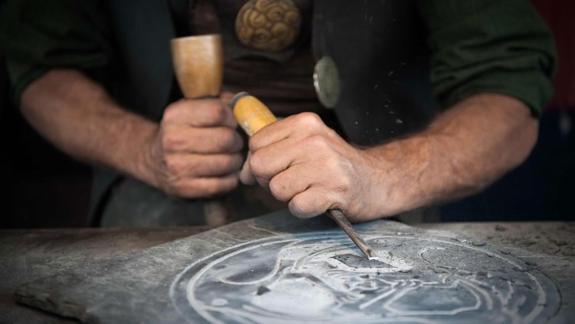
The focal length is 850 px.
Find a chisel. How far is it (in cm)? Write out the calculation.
Pixel: (262, 117)
Edge pixels: (236, 94), (374, 259)
Span in pixels = sqrt((374 - 236)**2 + (259 - 94)**2) = 215 px
Real span ~ 20.0 cm
Distance = focal length * real span / span in pixels = 850 * 20.0 / 215 = 79.1 cm
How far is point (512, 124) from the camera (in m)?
0.958
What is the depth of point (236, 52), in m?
0.929
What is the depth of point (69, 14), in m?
1.024
